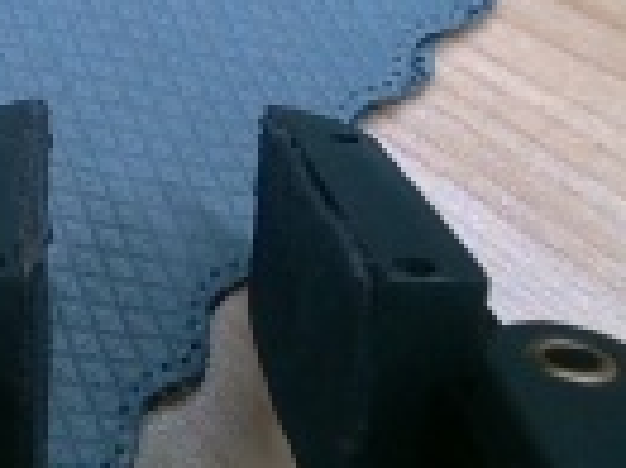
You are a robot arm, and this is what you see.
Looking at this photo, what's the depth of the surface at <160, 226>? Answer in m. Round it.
Its depth is about 0.10m.
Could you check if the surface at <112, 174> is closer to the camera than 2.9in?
no
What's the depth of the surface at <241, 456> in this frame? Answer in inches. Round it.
4in from the camera.
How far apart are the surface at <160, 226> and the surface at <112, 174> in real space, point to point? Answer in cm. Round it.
Looks like 1cm.
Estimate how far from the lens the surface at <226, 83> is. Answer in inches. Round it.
The camera is 5in from the surface at <226, 83>.
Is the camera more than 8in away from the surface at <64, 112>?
no
